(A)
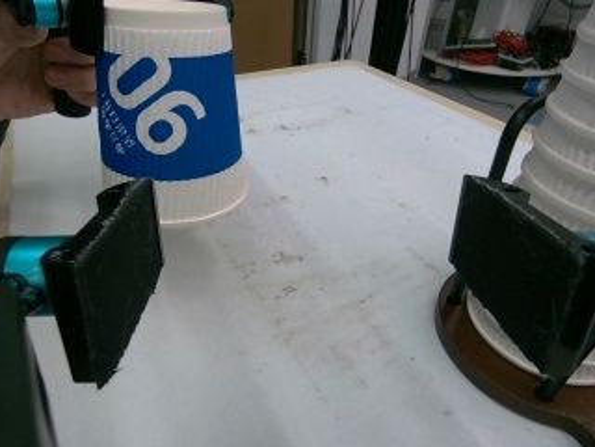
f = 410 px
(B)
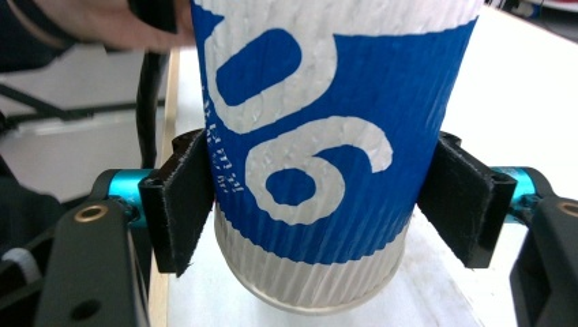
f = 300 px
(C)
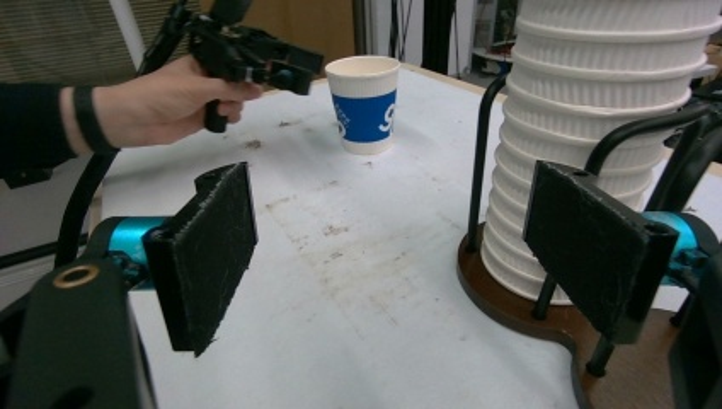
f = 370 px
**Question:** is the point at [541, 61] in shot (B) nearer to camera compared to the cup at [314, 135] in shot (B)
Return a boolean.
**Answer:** False

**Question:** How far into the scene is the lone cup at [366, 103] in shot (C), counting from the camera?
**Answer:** 37.6 cm

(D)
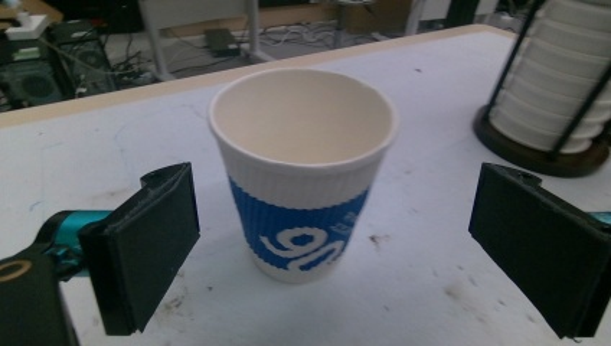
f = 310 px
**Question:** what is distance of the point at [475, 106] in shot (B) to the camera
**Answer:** 30.3 cm

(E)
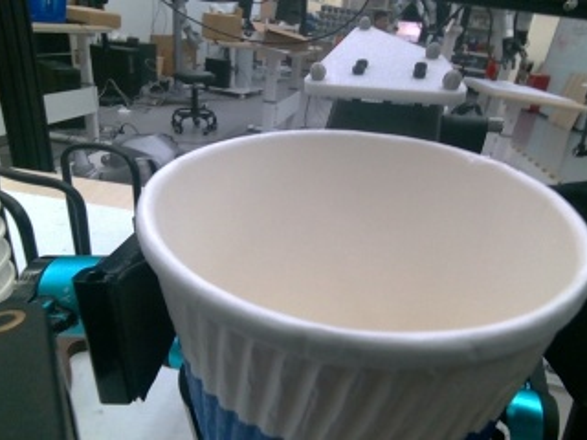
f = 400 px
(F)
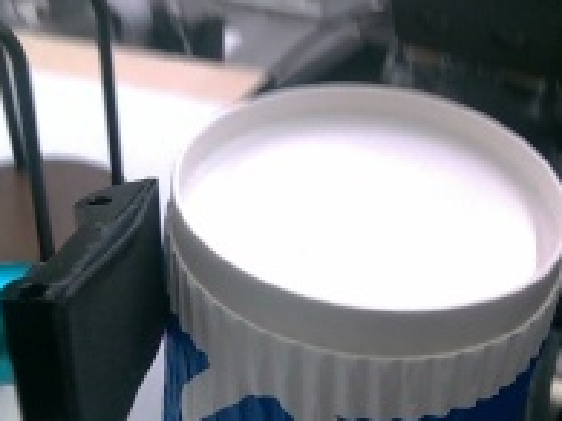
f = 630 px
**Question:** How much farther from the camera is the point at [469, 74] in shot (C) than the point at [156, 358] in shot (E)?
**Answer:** 292.9 cm

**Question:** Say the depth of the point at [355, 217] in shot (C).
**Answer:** 32.2 cm

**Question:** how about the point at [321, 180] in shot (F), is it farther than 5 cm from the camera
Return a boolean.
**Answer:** True

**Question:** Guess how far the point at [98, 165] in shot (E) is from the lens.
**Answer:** 212.3 cm

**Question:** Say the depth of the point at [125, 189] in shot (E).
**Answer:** 58.9 cm

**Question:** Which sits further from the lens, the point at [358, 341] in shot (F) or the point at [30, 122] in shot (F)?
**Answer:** The point at [30, 122] in shot (F)

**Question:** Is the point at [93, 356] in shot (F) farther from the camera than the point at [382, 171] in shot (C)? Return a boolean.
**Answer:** False

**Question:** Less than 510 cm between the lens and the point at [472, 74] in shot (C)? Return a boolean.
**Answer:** True

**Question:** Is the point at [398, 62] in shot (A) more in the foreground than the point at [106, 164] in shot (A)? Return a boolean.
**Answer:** False

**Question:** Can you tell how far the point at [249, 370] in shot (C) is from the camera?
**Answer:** 20.8 cm

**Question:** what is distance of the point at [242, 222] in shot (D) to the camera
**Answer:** 15.5 cm

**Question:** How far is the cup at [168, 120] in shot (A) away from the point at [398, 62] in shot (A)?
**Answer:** 146.6 cm

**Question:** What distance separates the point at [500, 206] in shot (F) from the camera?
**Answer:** 9.0 cm

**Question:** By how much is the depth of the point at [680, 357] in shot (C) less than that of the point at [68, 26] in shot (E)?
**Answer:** 193.5 cm

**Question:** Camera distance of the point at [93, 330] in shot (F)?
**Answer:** 7.5 cm

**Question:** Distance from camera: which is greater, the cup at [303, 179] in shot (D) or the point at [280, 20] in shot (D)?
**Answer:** The point at [280, 20] in shot (D)

